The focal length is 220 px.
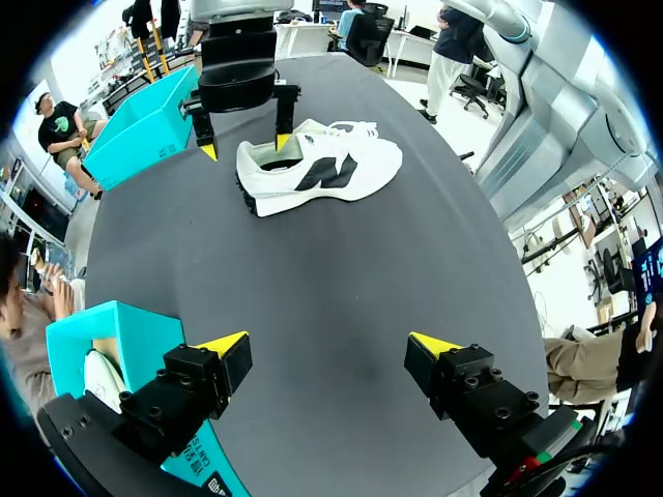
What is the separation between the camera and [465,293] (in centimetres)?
31.7

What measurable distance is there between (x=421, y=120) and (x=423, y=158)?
0.603ft

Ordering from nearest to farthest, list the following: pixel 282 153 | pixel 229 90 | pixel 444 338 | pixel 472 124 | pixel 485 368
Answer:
1. pixel 485 368
2. pixel 229 90
3. pixel 444 338
4. pixel 282 153
5. pixel 472 124

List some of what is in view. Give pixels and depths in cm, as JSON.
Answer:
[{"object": "shoe", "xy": [322, 171], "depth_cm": 30.3}]

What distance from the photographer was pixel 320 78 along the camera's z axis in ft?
1.885

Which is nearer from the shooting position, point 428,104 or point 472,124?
point 428,104

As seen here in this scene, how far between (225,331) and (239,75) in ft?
1.006

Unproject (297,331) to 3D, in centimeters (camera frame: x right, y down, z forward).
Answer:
(-4.3, 10.6, 28.2)

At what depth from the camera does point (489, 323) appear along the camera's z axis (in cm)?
29.9

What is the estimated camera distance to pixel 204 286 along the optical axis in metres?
0.295

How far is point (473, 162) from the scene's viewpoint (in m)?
1.576

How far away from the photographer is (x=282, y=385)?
0.252 m

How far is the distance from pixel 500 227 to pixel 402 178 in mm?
256

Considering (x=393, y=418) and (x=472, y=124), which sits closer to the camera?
(x=393, y=418)

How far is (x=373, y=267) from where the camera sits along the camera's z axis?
0.324 m

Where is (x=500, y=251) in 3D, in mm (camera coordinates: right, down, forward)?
(357, -5, 355)

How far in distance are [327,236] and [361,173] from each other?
11.7cm

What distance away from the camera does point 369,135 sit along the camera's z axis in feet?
1.049
